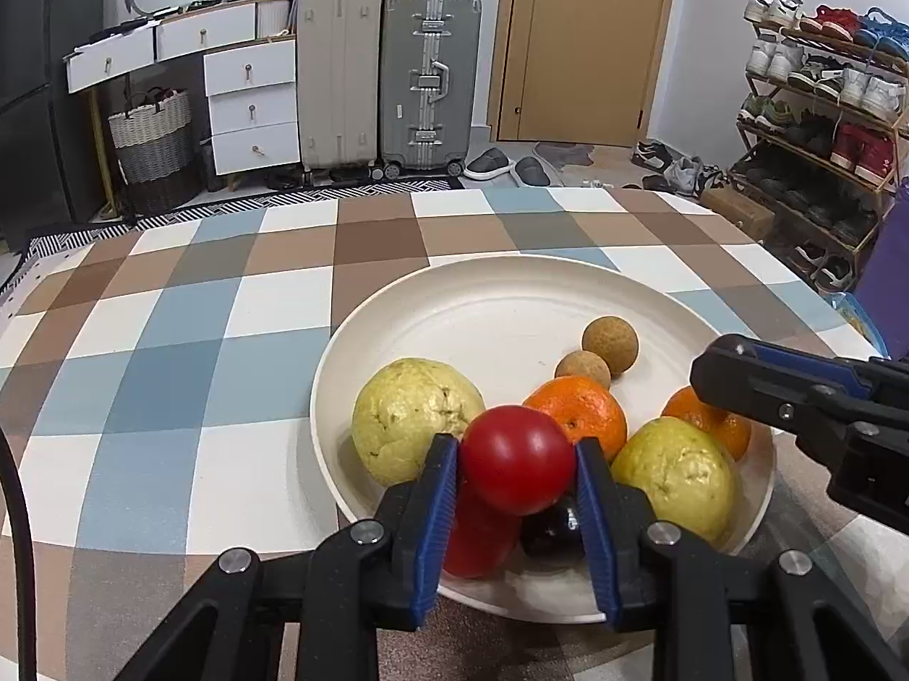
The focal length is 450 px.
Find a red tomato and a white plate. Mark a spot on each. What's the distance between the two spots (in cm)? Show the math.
Red tomato: pixel (518, 458), depth ≈ 10.5 cm
White plate: pixel (498, 318), depth ≈ 24.0 cm
Difference across the image ≈ 3.9 cm
Depth difference = 24.0 − 10.5 = 13.5 cm
Total distance = √(difference across the image² + depth difference²) = √(3.9² + 13.5²) = 14.1 cm
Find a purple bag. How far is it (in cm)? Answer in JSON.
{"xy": [892, 301], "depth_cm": 98.2}
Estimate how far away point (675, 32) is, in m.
1.93
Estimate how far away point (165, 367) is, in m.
0.19
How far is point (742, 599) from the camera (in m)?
0.06
